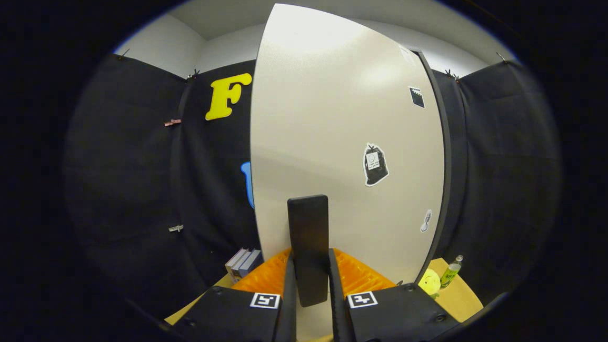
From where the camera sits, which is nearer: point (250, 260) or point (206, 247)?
point (250, 260)

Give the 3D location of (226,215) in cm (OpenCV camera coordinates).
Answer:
(-41.5, 26.8, 82.5)

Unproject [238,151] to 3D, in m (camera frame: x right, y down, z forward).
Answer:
(-0.326, -0.113, 0.807)

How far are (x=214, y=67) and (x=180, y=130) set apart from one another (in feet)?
1.686

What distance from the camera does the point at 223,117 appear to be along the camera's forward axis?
80.0 cm

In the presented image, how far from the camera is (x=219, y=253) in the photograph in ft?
2.742

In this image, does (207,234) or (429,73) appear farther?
(207,234)

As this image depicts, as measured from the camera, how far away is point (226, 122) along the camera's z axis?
801 mm

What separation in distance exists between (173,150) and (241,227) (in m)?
0.636

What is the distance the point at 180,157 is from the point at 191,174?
0.457 feet

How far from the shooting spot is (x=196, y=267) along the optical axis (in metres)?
0.754

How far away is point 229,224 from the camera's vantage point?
828 millimetres

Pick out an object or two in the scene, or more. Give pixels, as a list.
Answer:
- small green bottle [451, 273]
- pale cabinet door [337, 139]
- wooden table [460, 297]
- orange mat [358, 278]

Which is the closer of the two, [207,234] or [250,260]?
[250,260]

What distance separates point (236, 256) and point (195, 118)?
854 mm

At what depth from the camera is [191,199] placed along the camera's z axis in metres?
0.813

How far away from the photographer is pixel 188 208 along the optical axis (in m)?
0.803

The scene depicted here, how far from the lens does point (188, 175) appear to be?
0.813 metres
